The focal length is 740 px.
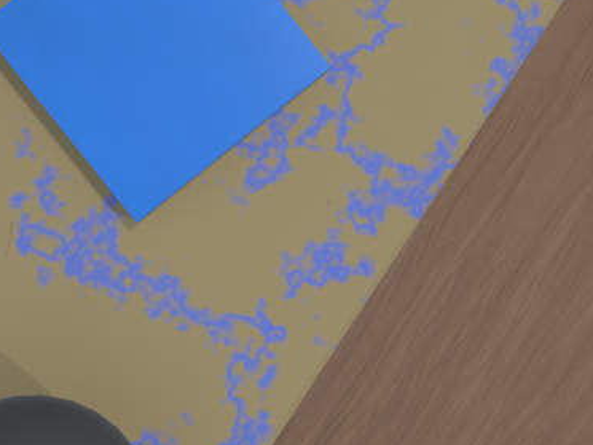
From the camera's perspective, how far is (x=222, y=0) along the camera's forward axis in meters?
0.22

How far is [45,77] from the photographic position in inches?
8.37

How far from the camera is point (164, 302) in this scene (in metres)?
0.22

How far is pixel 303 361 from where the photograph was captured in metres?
0.23

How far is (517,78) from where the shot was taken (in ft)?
3.82

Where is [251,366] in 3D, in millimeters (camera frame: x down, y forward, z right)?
(43, 225, -14)

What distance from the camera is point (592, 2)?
1.18 meters

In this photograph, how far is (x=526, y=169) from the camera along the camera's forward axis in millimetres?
1163

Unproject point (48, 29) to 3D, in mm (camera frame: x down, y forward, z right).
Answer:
(-57, 213, -73)

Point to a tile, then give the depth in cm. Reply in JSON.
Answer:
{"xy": [155, 47], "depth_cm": 21.7}

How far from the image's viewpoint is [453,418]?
3.743 ft
